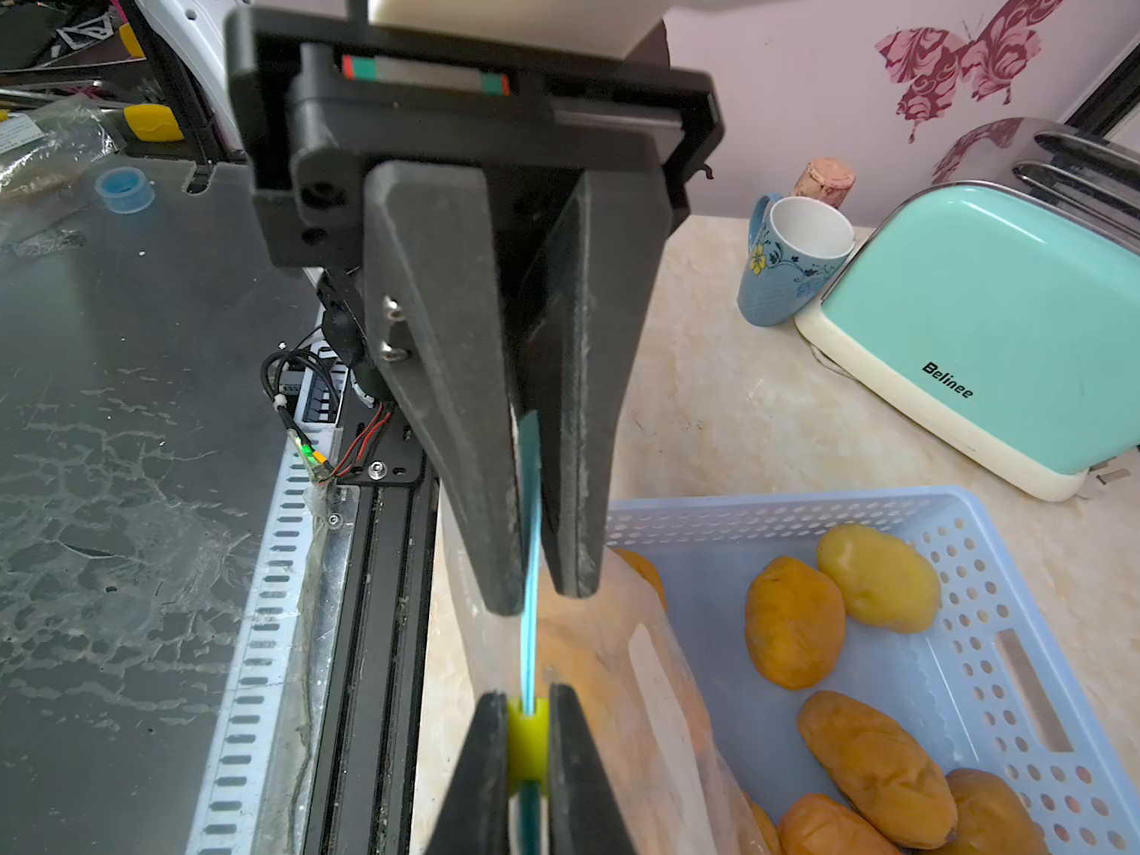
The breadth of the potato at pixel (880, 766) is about 5 cm.
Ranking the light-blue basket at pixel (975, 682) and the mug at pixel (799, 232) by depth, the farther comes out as the mug.
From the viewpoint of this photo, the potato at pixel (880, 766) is 30 cm away.
